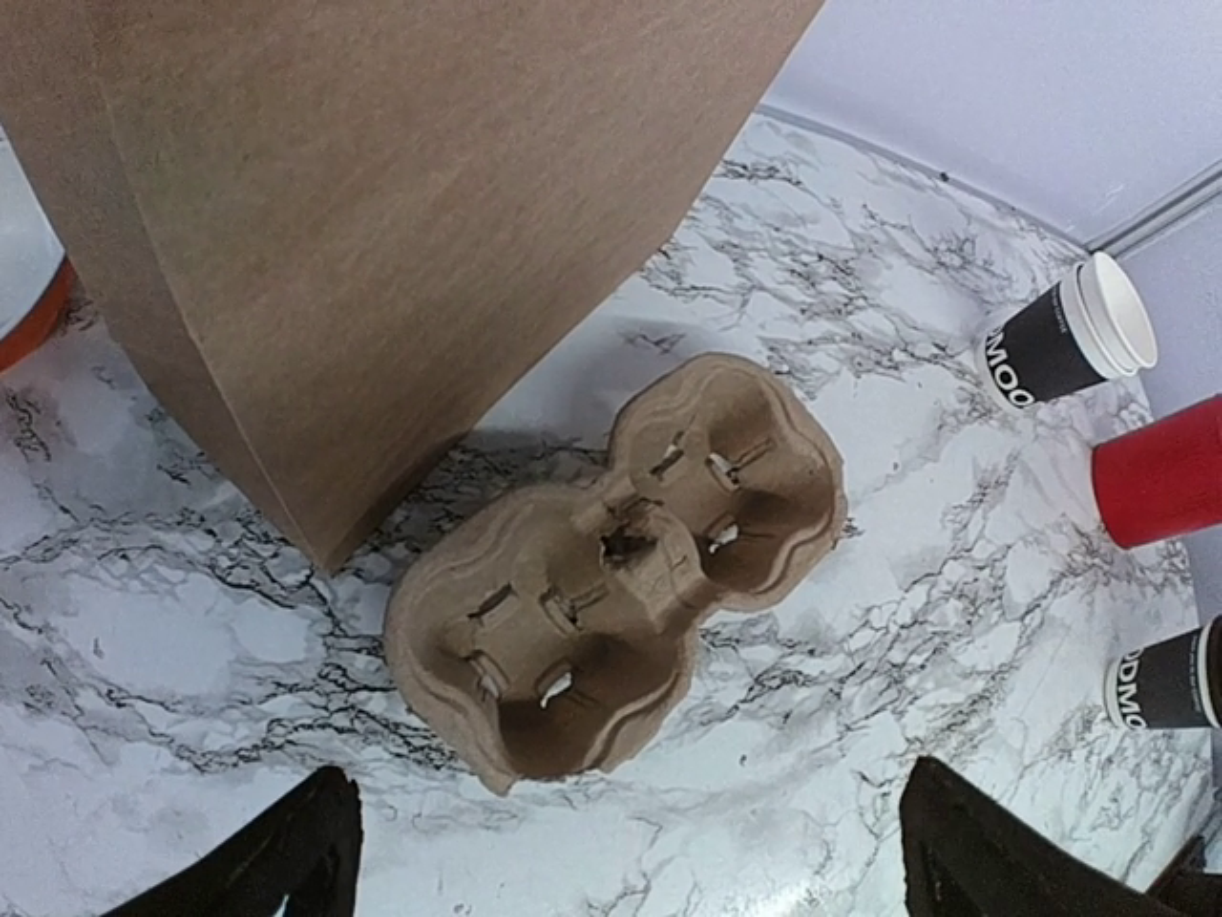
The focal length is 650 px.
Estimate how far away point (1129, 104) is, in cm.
43.2
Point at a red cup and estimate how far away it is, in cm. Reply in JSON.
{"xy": [1156, 478], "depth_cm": 41.6}
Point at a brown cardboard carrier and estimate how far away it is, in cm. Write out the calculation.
Location: (541, 631)
Endpoints: (549, 485), (693, 661)
Apparent span = sqrt((693 - 549)**2 + (661 - 485)**2) = 227 px
Actual span ~ 8.6 cm
Depth = focal length * actual span / apparent span = 650 * 8.6 / 227 = 24.6 cm
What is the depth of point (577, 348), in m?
0.312
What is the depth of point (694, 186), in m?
0.295
